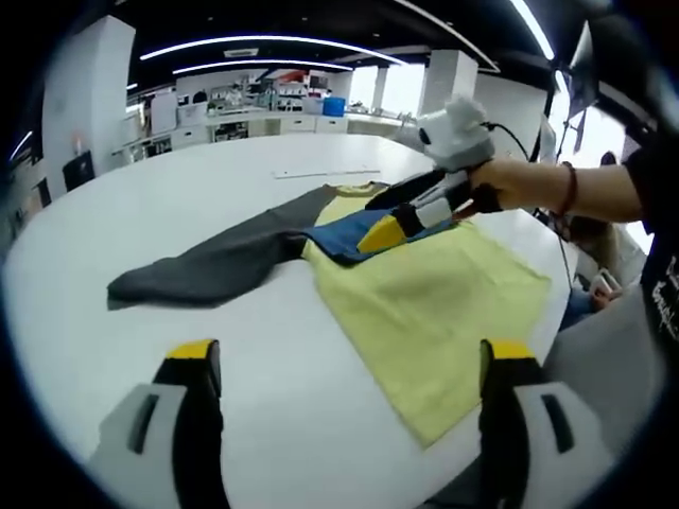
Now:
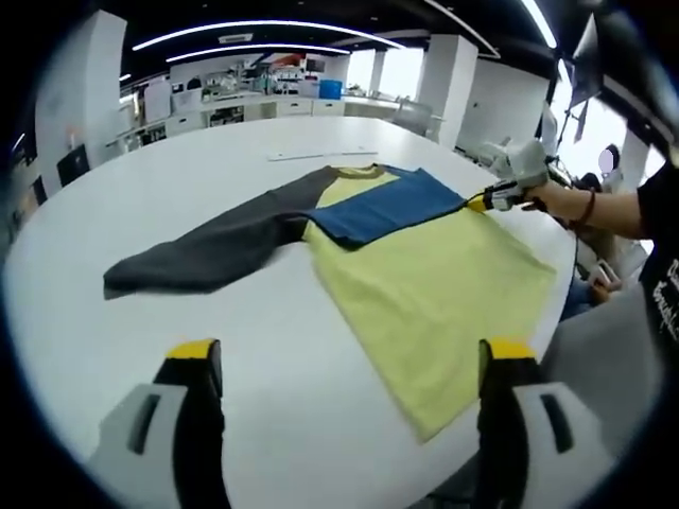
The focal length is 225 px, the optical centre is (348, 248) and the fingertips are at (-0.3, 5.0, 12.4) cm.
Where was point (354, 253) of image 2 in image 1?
[351, 270]
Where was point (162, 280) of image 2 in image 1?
[165, 294]
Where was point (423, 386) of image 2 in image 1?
[423, 395]
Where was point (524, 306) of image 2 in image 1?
[521, 316]
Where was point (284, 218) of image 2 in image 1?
[284, 237]
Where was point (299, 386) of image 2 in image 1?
[299, 396]
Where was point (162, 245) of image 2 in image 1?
[165, 260]
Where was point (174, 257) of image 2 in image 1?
[177, 271]
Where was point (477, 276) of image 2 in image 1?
[473, 289]
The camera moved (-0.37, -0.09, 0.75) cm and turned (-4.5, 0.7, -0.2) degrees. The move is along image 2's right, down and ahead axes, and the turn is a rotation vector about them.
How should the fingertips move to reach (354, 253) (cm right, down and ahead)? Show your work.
Match in image 1: (351, 270)
Lens distortion: small
With the camera's turn undone = (351, 270) rotated by (4.5, -0.7, 0.2) degrees = (348, 252)
Disparity in x = 348 - 354 = -6 px, too small to triangulate
Depth by eye ≈ 25.9 cm
Right of the camera = (x - centre x) · depth / focal length = (354 - 348) · 25.9 / 225 = 0.7 cm
Down from the camera = (y - centre y) · depth / focal length = (253 - 248) · 25.9 / 225 = 0.6 cm
Offset = (right, down, depth) - fingertips = (0.7, 0.6, 25.9) - (-0.3, 5.0, 12.4) = (1.0, -4.4, 13.5) cm
Between the fingers? no
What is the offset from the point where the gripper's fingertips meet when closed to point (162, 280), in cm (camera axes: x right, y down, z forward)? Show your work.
Match in image 1: (165, 294)
Lens distortion: too large to triangulate
Depth by eye ≈ 17.9 cm
Right of the camera ≈ -20.2 cm
Down from the camera ≈ 3.4 cm
Offset = (right, down, depth) - fingertips = (-20.2, 3.4, 17.9) - (-0.3, 5.0, 12.4) = (-19.9, -1.6, 5.5) cm
Between the fingers? no
